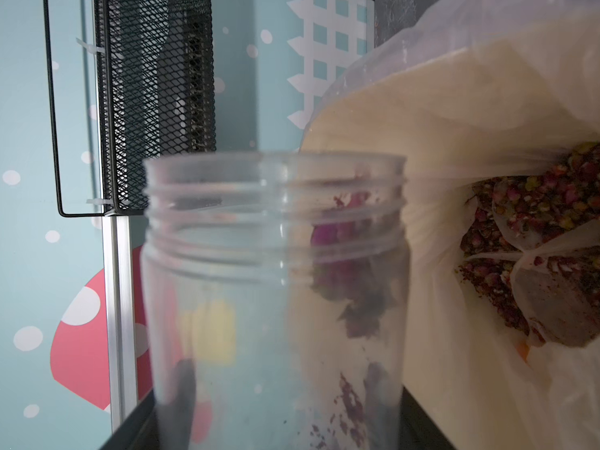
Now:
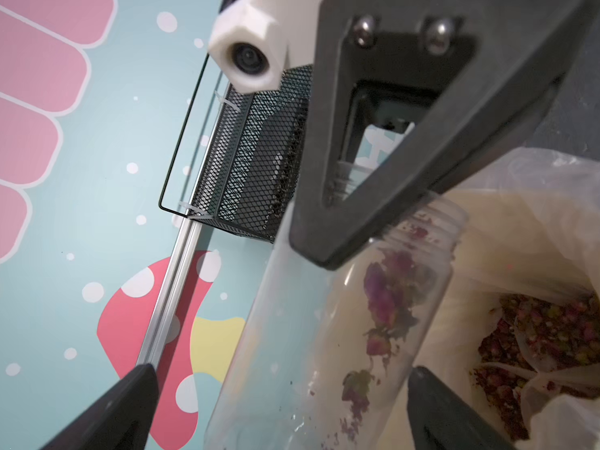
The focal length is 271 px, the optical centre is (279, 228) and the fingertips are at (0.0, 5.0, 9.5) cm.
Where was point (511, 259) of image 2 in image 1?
[484, 142]
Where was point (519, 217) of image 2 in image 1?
[499, 81]
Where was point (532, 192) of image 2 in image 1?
[527, 28]
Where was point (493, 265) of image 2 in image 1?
[463, 155]
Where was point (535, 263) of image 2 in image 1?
[510, 138]
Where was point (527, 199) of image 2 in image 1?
[519, 42]
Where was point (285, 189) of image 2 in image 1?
[204, 143]
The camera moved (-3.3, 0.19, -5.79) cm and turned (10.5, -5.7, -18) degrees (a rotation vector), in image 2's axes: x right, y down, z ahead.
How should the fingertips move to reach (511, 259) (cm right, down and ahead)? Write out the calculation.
Same point in image 1: (484, 142)
Lens distortion: small
Without the rotation = (484, 142) rotated by (-10.5, 5.7, 18) degrees = (535, 264)
Parallax in x = 535 - 511 = 24 px
Pixels from centre = 535 - 279 = 256 px
Depth = (focal length · move right - pixels from centre · move ahead) / parallax = (271 · (-3.3) - 256 · (-5.79)) / 24 = (-894.3 - (-1482.24)) / 24 = 587.94 / 24 = 24.5 cm
Right of the camera = (x - centre x) · depth / focal length = (511 - 279) · 24.5 / 271 = 21.0 cm
Down from the camera = (y - centre y) · depth / focal length = (259 - 228) · 24.5 / 271 = 2.8 cm
From the fingertips = (right, down, depth) - fingertips = (21.0, 2.8, 24.5) - (0.0, 5.0, 9.5) = (21.0, -2.2, 15.0) cm
Between the fingers? no
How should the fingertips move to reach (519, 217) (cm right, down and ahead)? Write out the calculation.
Same point in image 1: (499, 81)
Lens distortion: small
Without the rotation = (499, 81) rotated by (-10.5, 5.7, 18) degrees = (562, 208)
Parallax in x = 562 - 519 = 43 px
Pixels from centre = 562 - 279 = 283 px
Depth = (focal length · move right - pixels from centre · move ahead) / parallax = (271 · (-3.3) - 283 · (-5.79)) / 43 = (-894.3 - (-1638.57)) / 43 = 744.27 / 43 = 17.3 cm
Right of the camera = (x - centre x) · depth / focal length = (519 - 279) · 17.3 / 271 = 15.3 cm
Down from the camera = (y - centre y) · depth / focal length = (217 - 228) · 17.3 / 271 = -0.7 cm
From the fingertips = (right, down, depth) - fingertips = (15.3, -0.7, 17.3) - (0.0, 5.0, 9.5) = (15.3, -5.7, 7.8) cm
Between the fingers? no
